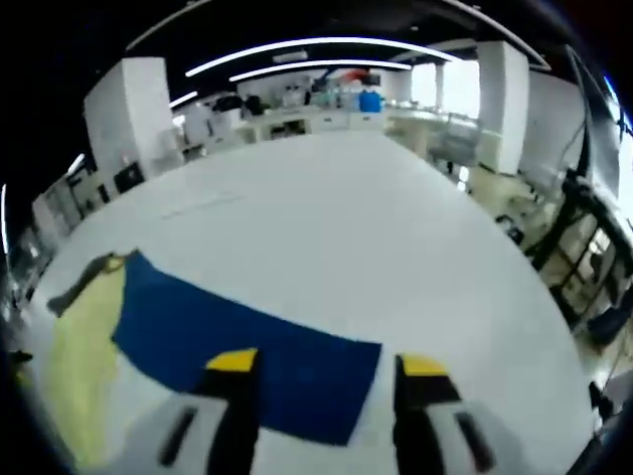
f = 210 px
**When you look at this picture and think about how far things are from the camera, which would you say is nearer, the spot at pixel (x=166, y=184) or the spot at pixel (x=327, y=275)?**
The spot at pixel (x=327, y=275).

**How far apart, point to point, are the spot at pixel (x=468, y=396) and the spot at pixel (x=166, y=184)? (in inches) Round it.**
Around 39 in.

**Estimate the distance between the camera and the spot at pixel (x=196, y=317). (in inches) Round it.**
Around 7 in.

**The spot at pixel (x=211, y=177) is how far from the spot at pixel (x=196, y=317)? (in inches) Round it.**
Around 20 in.

